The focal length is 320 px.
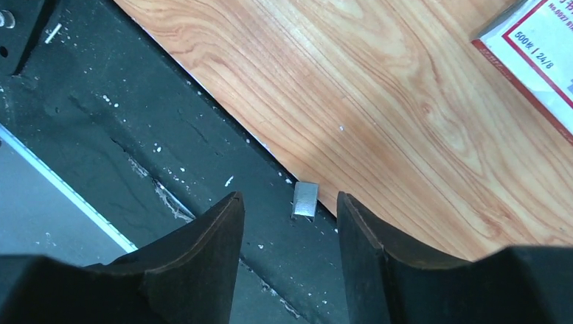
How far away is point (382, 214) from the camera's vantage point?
17.3 centimetres

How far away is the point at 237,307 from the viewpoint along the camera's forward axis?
0.212 meters

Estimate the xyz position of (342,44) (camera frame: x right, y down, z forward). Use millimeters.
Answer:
(27, -56, 151)

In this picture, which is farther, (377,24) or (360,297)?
(377,24)

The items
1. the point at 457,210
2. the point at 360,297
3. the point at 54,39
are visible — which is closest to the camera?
the point at 360,297

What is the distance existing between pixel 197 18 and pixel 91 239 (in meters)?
0.174

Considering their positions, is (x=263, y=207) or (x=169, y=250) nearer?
(x=169, y=250)

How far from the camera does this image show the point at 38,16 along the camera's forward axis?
0.176 m

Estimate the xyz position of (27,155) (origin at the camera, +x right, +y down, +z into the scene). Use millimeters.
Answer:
(-177, -4, 216)

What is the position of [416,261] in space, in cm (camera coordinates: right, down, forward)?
(2.9, 2.2, 7.0)

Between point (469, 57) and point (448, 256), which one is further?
point (469, 57)

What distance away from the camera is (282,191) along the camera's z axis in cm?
18.2

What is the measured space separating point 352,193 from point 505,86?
0.087 metres

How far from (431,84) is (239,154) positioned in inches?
4.17

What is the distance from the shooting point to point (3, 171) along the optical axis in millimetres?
228

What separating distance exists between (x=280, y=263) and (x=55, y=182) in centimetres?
16.5

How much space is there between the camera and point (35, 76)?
0.635ft

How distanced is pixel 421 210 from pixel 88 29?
0.689ft

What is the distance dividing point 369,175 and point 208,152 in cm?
9.3

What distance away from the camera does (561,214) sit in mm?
151

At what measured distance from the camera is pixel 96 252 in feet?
0.757

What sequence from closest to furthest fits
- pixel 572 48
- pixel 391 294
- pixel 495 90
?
pixel 391 294
pixel 572 48
pixel 495 90

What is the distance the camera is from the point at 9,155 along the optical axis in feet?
0.726
